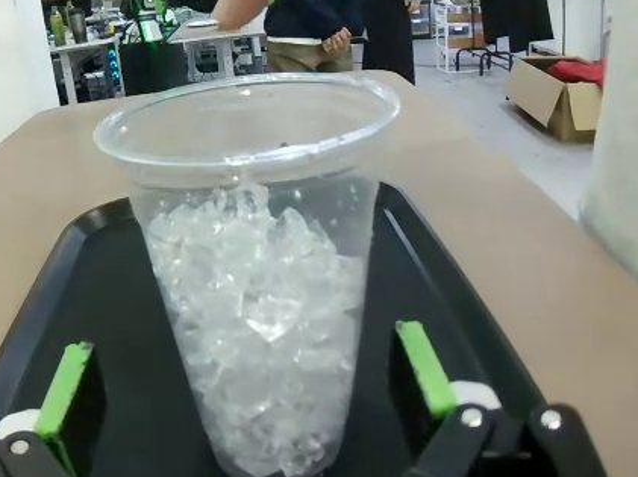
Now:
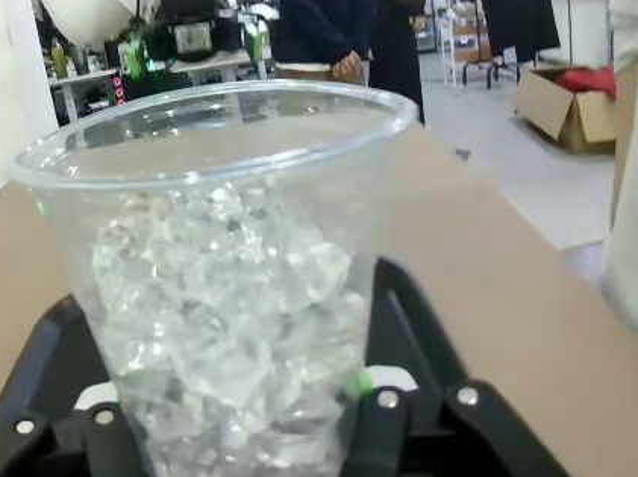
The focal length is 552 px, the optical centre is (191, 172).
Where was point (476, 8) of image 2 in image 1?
out of view
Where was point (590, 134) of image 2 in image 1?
[579, 123]
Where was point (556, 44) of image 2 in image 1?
[550, 35]
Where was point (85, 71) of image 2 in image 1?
[83, 40]
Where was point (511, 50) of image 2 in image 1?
[504, 39]
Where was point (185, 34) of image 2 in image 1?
out of view
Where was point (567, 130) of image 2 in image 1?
[556, 119]
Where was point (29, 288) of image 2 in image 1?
[51, 208]
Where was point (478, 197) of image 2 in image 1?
[465, 140]
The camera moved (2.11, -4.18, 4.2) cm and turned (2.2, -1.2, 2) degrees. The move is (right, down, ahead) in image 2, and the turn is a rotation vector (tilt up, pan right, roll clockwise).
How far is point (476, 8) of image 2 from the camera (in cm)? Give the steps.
Same point in image 1: out of view, so can't triangulate
Depth by eye ≈ 444.8 cm
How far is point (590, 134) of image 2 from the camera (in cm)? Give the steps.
Same point in image 1: (579, 123)
Lens distortion: too large to triangulate
Depth by eye ≈ 248.5 cm
